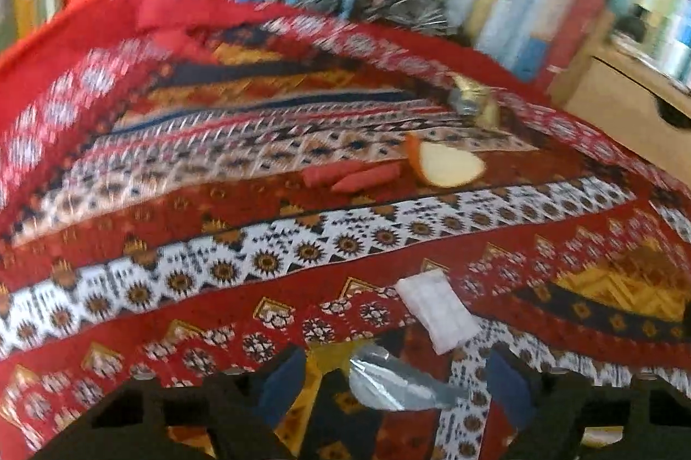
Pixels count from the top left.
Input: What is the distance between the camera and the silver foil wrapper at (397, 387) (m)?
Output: 0.19 metres.
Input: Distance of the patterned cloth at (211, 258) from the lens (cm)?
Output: 20 centimetres.
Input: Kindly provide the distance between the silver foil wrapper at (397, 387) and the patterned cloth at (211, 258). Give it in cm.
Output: 11 centimetres.
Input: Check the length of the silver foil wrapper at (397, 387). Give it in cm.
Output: 5 centimetres.
